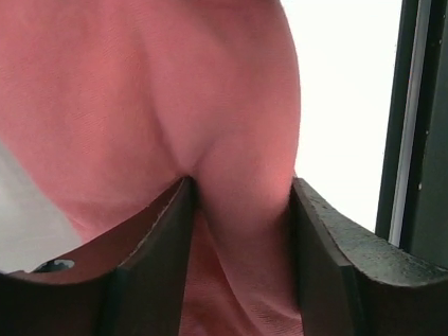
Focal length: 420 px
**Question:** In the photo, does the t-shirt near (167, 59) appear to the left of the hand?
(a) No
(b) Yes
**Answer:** (b)

